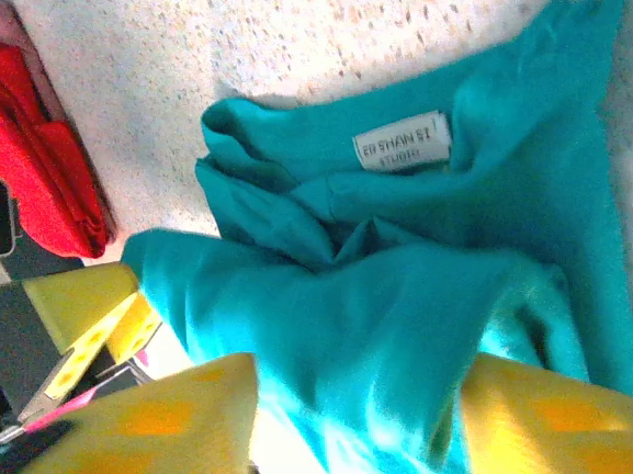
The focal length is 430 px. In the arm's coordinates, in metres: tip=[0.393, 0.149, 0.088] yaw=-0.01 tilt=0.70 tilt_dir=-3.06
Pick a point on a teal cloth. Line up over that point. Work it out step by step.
Teal cloth: at (434, 277)
Where the gripper would land: (382, 351)
Gap right in the picture ≈ 0.000 m
Gap up in the picture ≈ 0.009 m
Picture right, in the arm's axes = (cos(yaw), sin(yaw)) = (cos(-0.01), sin(-0.01)) = (1.000, -0.010)
Picture up, in the arm's axes = (-sin(yaw), cos(yaw)) = (0.010, 1.000)
Move = gap right × picture right + gap up × picture up = 0.000 × (1.000, -0.010) + 0.009 × (0.010, 1.000) = (0.000, 0.009) m
New position = tip + move = (0.393, 0.149) + (0.000, 0.009) = (0.393, 0.158) m
Distance to move = √(0.000² + 0.009²) = 0.009 m
Already lined up (within 0.02 m)? 0.009 < 0.02, so yes
